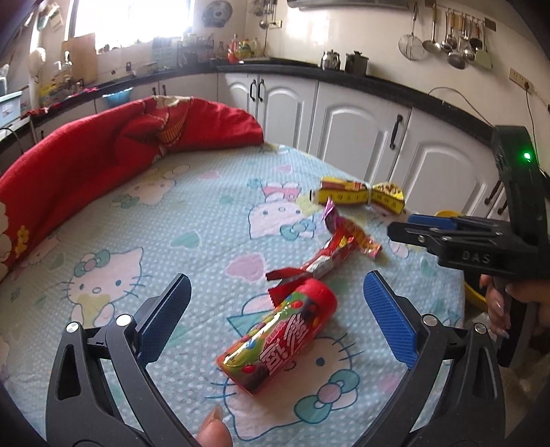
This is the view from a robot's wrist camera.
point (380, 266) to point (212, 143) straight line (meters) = 0.33
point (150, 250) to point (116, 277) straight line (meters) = 0.05
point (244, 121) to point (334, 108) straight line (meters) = 0.51
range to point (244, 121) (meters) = 0.38
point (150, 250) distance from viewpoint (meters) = 0.18
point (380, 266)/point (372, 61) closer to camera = point (380, 266)
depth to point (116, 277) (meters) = 0.15
